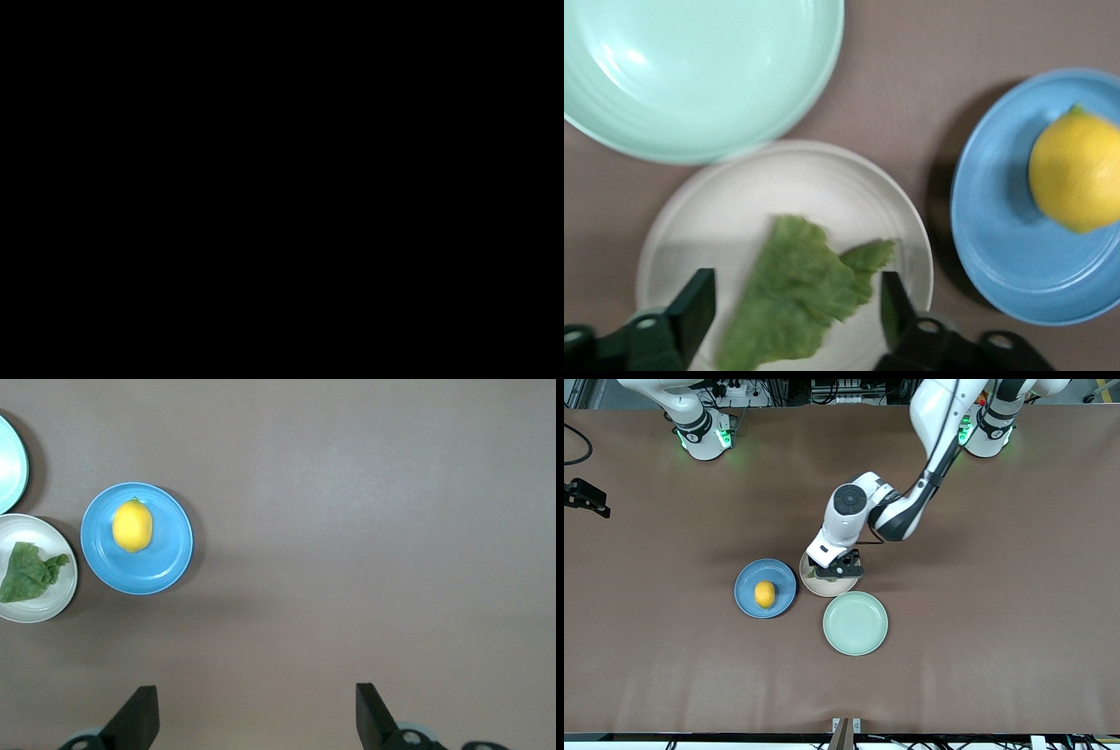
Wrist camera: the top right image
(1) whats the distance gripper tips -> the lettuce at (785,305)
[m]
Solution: 0.096 m.
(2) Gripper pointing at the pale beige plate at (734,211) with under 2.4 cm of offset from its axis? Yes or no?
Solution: no
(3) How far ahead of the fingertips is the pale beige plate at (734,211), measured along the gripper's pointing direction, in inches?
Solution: 3.5 in along the approach axis.
